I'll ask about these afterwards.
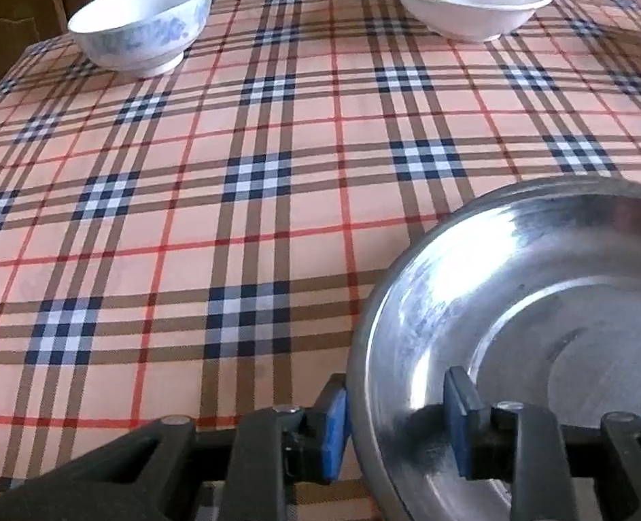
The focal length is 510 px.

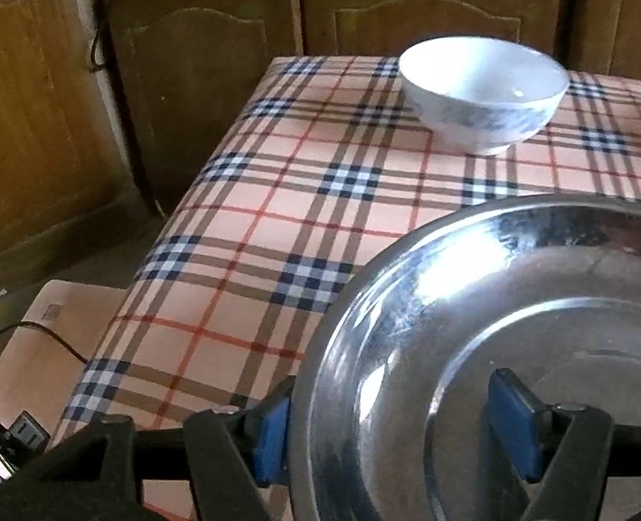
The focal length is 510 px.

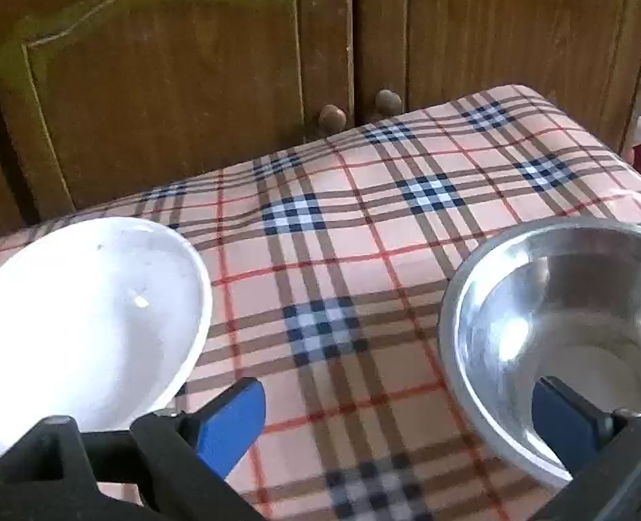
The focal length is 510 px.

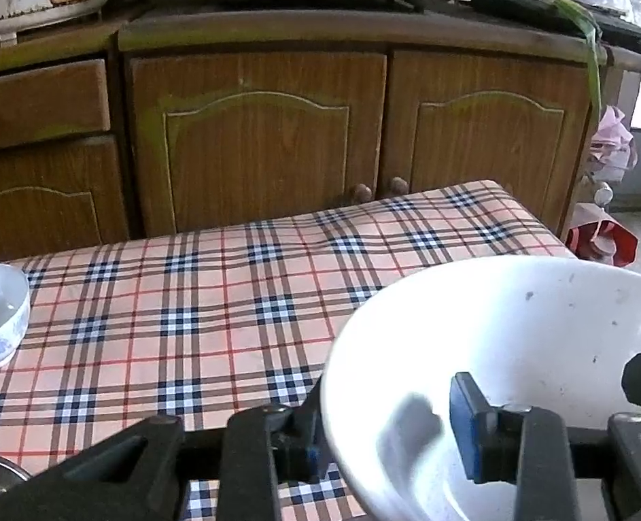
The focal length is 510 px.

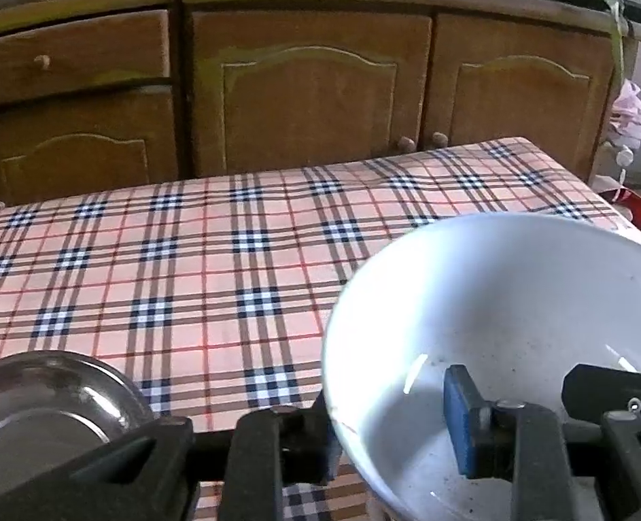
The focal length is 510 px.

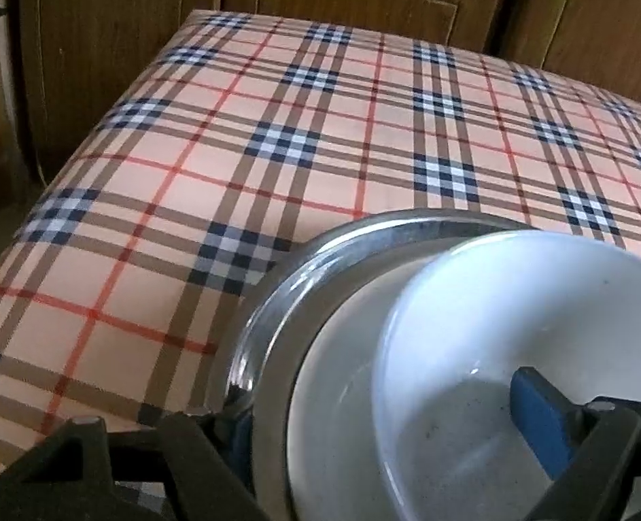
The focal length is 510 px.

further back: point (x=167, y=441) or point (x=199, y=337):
point (x=199, y=337)
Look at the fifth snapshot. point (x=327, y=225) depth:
56.9 cm
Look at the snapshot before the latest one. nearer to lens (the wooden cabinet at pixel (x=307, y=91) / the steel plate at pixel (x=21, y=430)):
the steel plate
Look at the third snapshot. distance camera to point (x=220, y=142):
50.5 cm
